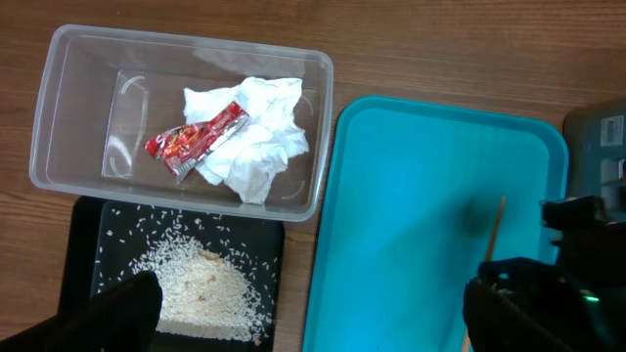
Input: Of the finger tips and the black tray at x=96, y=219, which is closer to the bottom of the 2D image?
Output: the finger tips
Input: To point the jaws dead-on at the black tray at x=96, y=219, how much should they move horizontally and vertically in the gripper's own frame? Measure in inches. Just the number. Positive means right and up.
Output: [-12, -7]
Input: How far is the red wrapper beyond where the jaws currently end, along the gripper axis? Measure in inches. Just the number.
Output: 12
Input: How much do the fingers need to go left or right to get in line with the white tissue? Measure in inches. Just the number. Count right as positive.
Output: -3
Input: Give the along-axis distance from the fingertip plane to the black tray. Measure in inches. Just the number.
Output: 11
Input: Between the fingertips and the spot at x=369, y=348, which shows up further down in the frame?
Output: the spot at x=369, y=348
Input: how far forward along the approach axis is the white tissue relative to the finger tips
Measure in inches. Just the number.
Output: 12
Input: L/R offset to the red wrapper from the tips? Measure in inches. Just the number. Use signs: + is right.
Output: -7
